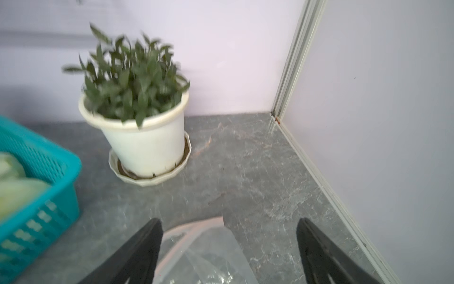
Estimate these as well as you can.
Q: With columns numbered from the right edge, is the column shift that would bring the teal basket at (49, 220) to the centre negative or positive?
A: negative
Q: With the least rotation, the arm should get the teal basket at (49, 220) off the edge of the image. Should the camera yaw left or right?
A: right
